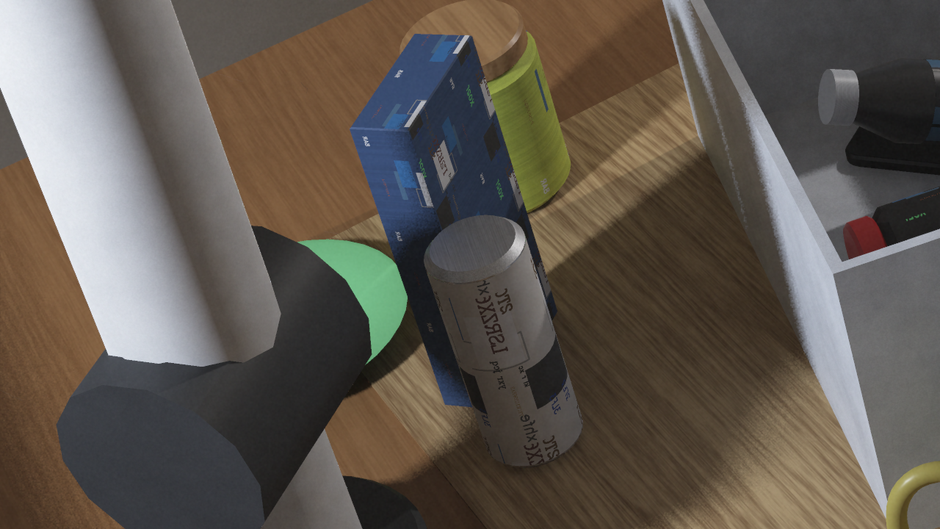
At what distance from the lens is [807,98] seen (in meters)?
1.83

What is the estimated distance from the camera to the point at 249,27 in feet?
12.45

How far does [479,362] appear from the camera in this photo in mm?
1594

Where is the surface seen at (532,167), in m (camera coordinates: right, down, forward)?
(0.036, -0.055, 1.796)

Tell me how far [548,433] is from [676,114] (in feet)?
0.99

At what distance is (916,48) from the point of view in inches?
71.74

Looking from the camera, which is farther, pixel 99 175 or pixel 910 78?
pixel 910 78

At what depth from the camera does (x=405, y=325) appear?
5.786 feet

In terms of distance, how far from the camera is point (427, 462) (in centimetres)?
166.8

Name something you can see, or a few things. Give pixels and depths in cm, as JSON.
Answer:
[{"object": "can", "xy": [504, 340], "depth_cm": 158.3}]

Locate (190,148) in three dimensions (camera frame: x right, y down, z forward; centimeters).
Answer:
(-12.4, -5.2, 138.9)

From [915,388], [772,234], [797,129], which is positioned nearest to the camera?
[915,388]

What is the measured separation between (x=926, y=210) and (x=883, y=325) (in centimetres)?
18.5

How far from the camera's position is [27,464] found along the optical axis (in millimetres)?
1756

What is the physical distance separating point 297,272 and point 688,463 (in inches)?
9.78

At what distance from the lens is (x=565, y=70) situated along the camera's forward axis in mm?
1927

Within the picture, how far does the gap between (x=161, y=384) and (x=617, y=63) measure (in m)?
0.57

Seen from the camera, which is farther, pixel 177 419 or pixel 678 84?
pixel 678 84
